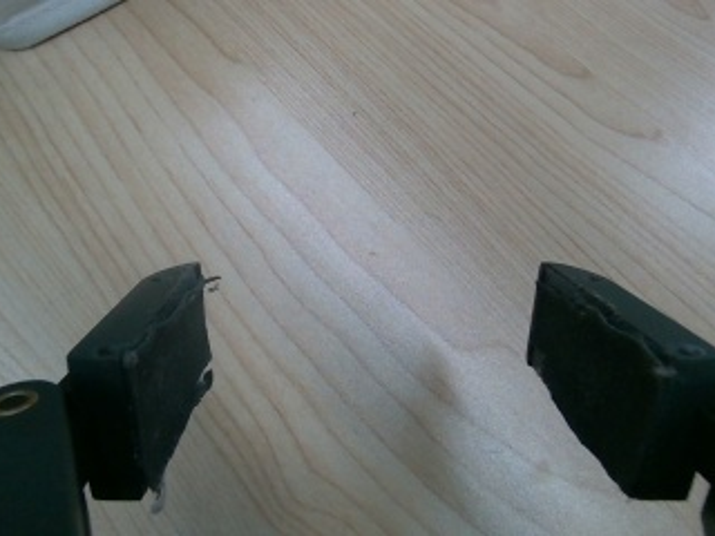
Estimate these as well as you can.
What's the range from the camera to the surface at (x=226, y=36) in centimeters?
17.8
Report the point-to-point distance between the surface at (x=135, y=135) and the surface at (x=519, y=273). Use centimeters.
13.6
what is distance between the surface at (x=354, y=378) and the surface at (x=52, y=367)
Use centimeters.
8.8
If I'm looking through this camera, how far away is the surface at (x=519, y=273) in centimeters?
15.7
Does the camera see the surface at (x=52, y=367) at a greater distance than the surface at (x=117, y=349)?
Yes.
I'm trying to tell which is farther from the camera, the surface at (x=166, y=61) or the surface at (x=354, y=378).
surface at (x=166, y=61)
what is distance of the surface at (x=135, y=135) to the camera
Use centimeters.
16.2
